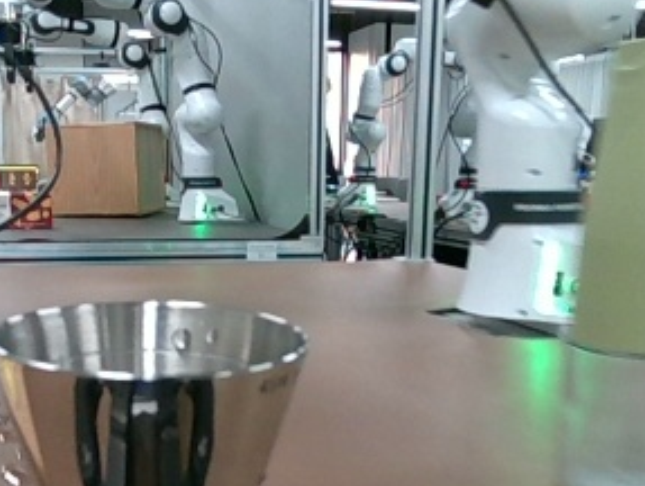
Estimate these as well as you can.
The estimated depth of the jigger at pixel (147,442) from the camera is 10.5 centimetres.
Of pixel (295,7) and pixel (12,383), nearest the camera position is pixel (12,383).
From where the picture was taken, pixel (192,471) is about 10.8 centimetres away.
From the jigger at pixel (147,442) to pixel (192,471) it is 0.7 centimetres.
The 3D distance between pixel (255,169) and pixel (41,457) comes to 276.7 centimetres.
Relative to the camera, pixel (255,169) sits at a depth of 285.7 centimetres.
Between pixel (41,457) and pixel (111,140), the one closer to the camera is pixel (41,457).
